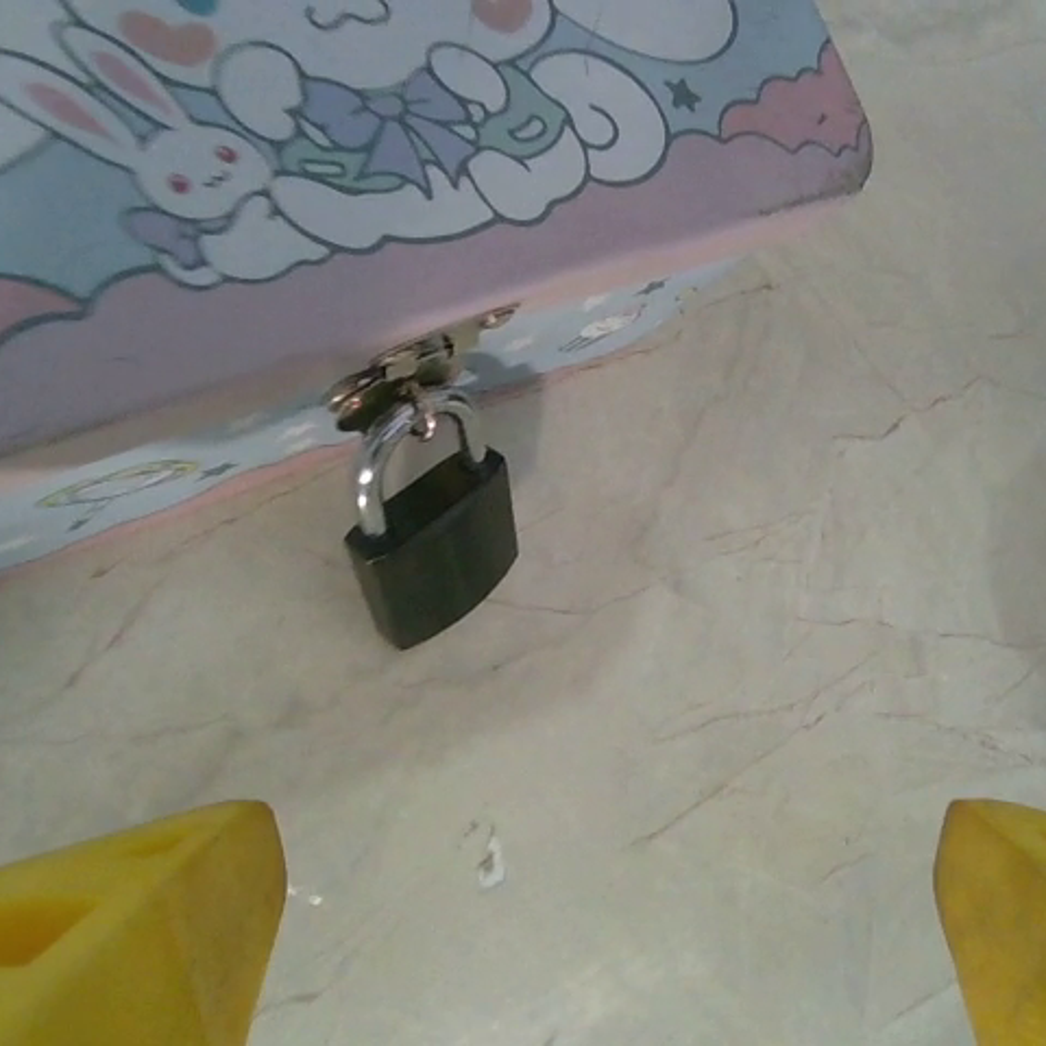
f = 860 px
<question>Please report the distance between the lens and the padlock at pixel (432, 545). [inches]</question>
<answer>5.8</answer>
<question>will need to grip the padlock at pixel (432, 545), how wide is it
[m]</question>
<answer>0.032</answer>
